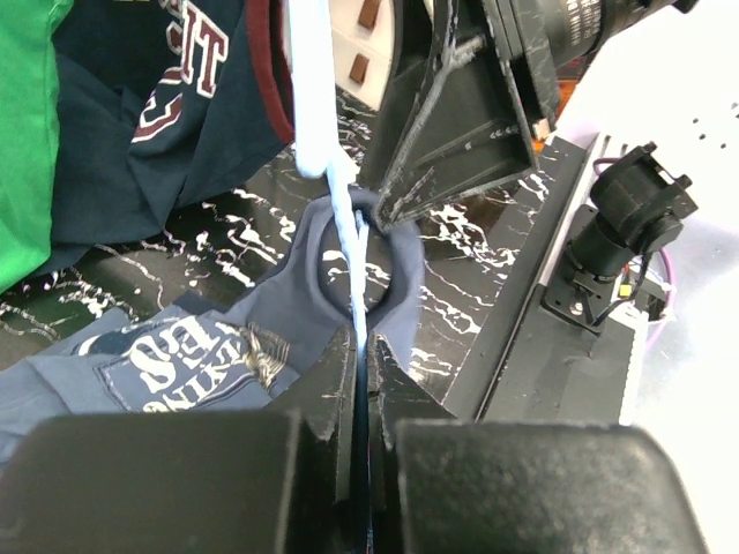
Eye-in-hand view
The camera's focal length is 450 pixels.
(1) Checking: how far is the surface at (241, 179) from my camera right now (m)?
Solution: 0.439 m
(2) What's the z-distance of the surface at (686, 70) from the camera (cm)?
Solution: 61.0 cm
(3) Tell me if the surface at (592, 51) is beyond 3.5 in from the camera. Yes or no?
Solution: yes
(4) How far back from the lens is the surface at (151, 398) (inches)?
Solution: 12.0 in
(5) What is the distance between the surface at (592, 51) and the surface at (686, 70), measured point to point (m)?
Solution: 0.542 m
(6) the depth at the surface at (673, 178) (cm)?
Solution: 40.8 cm
